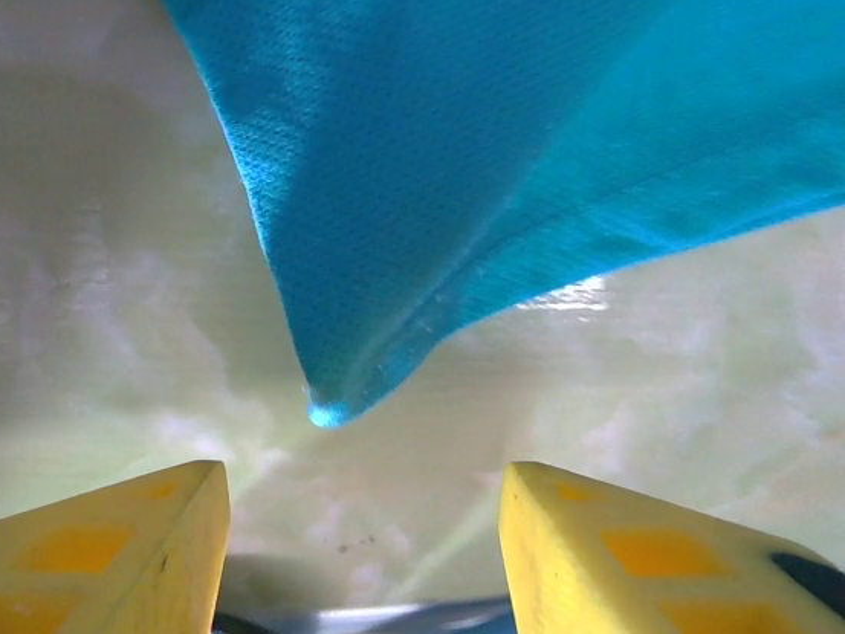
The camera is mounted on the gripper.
Must the end effector translate rightward to align with the teal cloth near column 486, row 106?
Answer: yes
How far does the hand need to go straight ahead to be even with the teal cloth (cm)?
Answer: 2.4
Vertically, in the tool's frame, how far is it from the tool tip's line to the teal cloth (cm)? Positive means up.
Answer: 4.9
